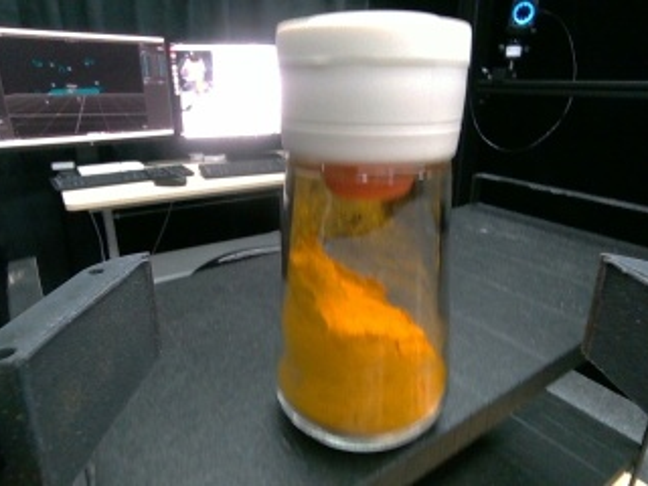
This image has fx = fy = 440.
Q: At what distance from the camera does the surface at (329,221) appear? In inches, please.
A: About 4.8in
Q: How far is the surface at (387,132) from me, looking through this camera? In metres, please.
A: About 0.108m
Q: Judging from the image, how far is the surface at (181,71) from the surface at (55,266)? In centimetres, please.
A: About 87.8cm
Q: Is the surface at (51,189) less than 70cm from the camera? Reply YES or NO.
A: NO
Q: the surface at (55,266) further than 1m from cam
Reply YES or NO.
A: YES
